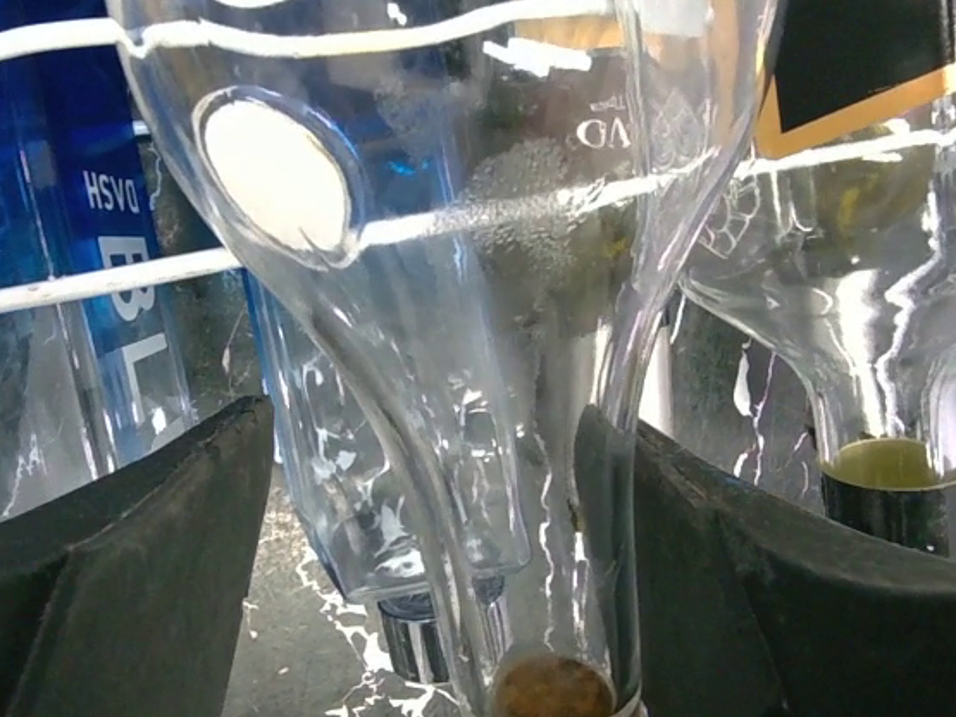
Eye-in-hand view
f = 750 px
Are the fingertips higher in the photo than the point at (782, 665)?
yes

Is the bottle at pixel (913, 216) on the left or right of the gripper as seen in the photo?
right

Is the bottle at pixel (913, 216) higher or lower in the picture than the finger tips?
higher

